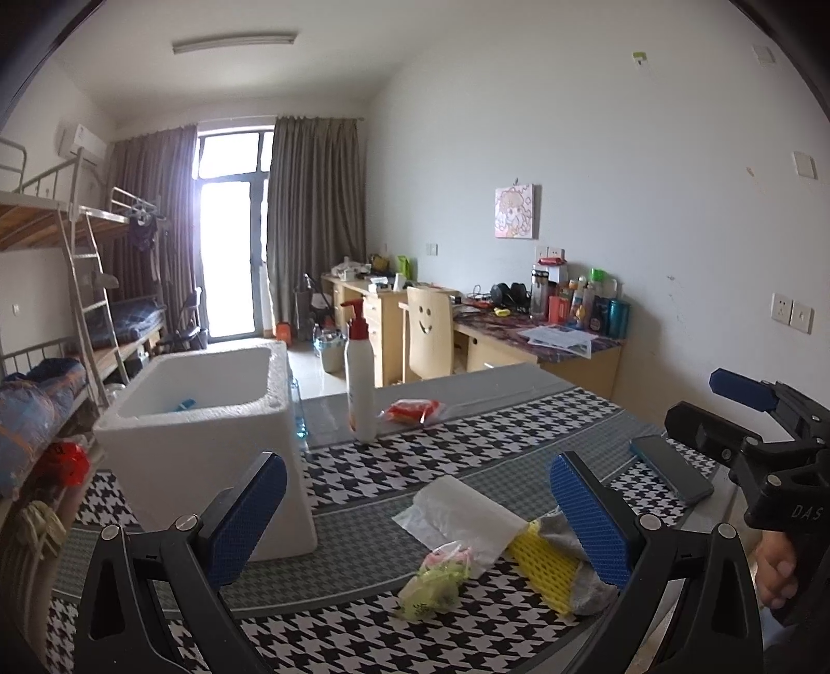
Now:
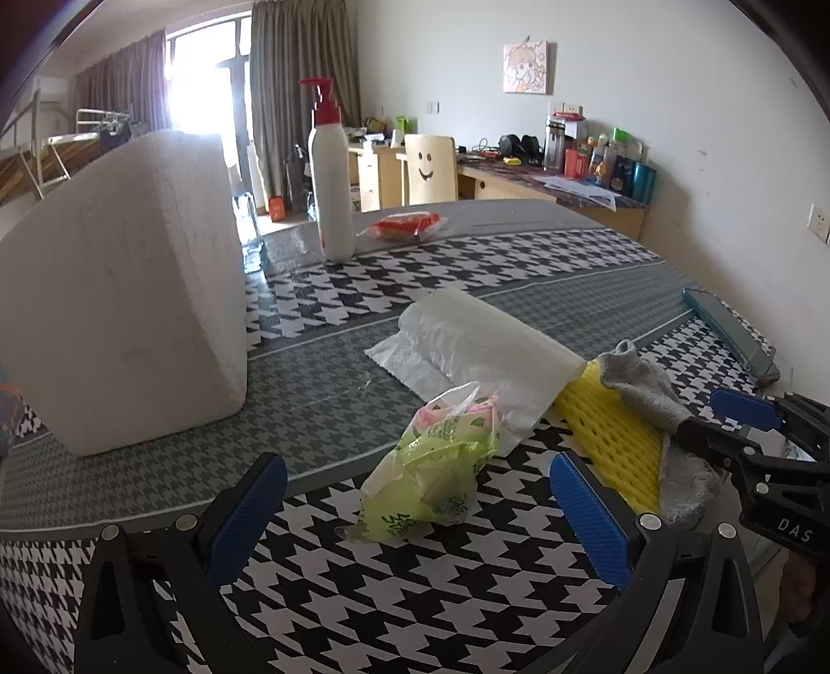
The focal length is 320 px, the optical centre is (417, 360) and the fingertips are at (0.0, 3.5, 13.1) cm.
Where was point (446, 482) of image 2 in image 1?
[443, 590]
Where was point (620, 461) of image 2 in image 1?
[546, 578]
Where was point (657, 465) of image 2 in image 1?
[571, 579]
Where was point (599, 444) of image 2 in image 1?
[533, 570]
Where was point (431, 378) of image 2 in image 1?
[434, 536]
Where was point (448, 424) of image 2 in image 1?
[444, 564]
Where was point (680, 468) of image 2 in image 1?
[587, 580]
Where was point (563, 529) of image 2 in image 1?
[509, 614]
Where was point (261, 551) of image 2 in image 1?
[338, 628]
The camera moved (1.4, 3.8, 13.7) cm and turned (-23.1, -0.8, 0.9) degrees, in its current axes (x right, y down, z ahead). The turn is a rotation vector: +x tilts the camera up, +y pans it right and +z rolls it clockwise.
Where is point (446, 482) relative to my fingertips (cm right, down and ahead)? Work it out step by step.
Same point in image 1: (443, 590)
Lens distortion: too large to triangulate
Depth ≈ 10.6 cm
Right of the camera ≈ 1.0 cm
Down from the camera ≈ 4.3 cm
From the fingertips = (right, down, depth) - fingertips = (1.0, 4.3, 10.6) - (0.0, 3.5, 13.1) = (1.0, 0.8, -2.5) cm
Between the fingers? maybe
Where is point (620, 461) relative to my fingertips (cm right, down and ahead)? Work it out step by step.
Same point in image 1: (546, 578)
Lens distortion: significant, but it mostly cancels in the depth
With the camera's turn undone = (546, 578) rotated by (23.1, 0.8, -0.9) degrees = (532, 422)
Shift in x = 532 - 620 = -88 px
Pixels from centre = 532 - 417 = 115 px
Depth = (focal length × move right - pixels from centre × move ahead) / shift = (320 × 1.4 - 115 × 13.7) / (-88) = (448 - 1575.5) / (-88) = -1127.5 / (-88) = 12.8 cm
Right of the camera ≈ 9.9 cm
Down from the camera ≈ 4.9 cm
From the fingertips = (right, down, depth) - fingertips = (9.9, 4.9, 12.8) - (0.0, 3.5, 13.1) = (9.9, 1.4, -0.3) cm
Between the fingers? no
